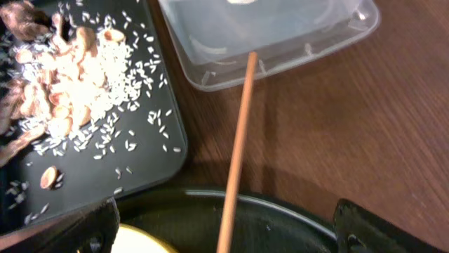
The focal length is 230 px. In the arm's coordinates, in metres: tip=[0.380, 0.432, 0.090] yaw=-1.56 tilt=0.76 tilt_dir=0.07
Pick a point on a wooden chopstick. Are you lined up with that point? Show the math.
Wooden chopstick: pixel (225, 238)
Going straight down, the gripper lands at: (228, 207)
Error right in the image: about -0.001 m
Error up in the image: about -0.019 m
Image right, in the arm's axes = (cos(yaw), sin(yaw)) = (cos(-1.56), sin(-1.56)) = (0.011, -1.000)
Image up, in the arm's axes = (-sin(yaw), cos(yaw)) = (1.000, 0.011)
Move = error right * image right + error up * image up = -0.001 * (0.011, -1.000) + (-0.019) * (1.000, 0.011) = (-0.019, 0.001) m
New position = tip + move = (0.380, 0.432) + (-0.019, 0.001) = (0.361, 0.433) m
Distance to move = sqrt((-0.019)^2 + 0.001^2) = 0.019 m
Lined up (within 0.02 m)? 0.019 < 0.02, so yes
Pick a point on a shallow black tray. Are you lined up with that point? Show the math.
Shallow black tray: pixel (91, 182)
Going straight down, the gripper lands at: (228, 207)
Error right in the image: about -0.118 m
Error up in the image: about 0.018 m
Image right, in the arm's axes = (cos(yaw), sin(yaw)) = (cos(-1.56), sin(-1.56)) = (0.011, -1.000)
Image up, in the arm's axes = (-sin(yaw), cos(yaw)) = (1.000, 0.011)
Move = error right * image right + error up * image up = -0.118 * (0.011, -1.000) + 0.018 * (1.000, 0.011) = (0.017, 0.118) m
New position = tip + move = (0.380, 0.432) + (0.017, 0.118) = (0.397, 0.550) m
Distance to move = sqrt(0.017^2 + 0.118^2) = 0.119 m
Lined up (within 0.02 m)? 0.119 >= 0.02, so no
